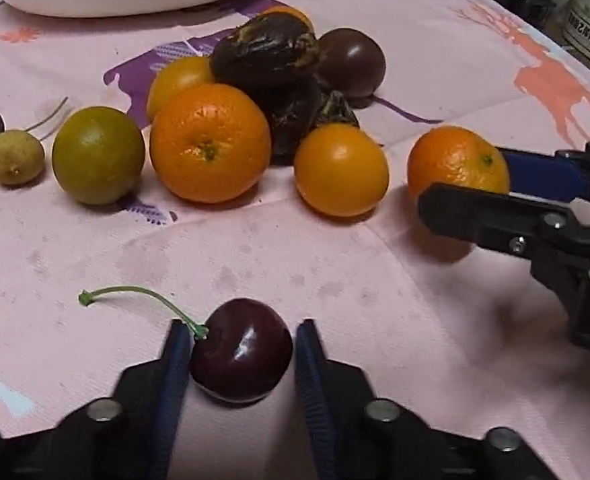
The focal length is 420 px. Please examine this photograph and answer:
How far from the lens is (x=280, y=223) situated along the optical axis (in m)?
0.158

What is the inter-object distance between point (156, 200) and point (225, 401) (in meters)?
0.083

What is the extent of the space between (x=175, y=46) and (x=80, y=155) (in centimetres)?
13.3

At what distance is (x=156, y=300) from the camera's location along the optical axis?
13.0cm

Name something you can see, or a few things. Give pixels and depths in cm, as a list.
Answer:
- cherry [241, 359]: 10.5 cm

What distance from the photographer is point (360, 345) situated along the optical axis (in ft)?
0.443

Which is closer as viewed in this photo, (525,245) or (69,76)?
(525,245)

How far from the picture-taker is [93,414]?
71mm

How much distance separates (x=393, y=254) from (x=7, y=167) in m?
0.161

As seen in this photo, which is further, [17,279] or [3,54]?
[3,54]

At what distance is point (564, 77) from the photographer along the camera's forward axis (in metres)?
0.319

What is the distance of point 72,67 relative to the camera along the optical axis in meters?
0.199

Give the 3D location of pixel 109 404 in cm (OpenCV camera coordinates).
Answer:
(-3.7, 3.4, 7.5)

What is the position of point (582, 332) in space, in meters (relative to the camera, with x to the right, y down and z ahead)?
(0.073, 0.023, 0.084)

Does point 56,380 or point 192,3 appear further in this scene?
point 192,3

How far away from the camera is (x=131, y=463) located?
64 mm

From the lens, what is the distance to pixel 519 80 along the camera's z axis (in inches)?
11.15

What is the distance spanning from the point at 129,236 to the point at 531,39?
0.447 metres
